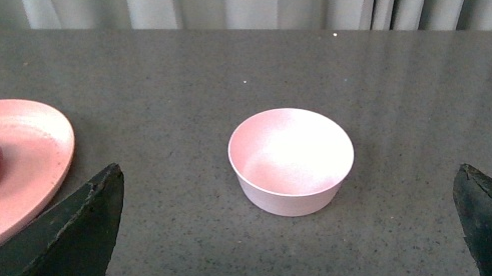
### Is the bowl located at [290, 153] on the left or right of the gripper as seen in the photo?
Right

### how far is the bowl in front of gripper along the direction its pointing
Roughly is fine.
269 millimeters

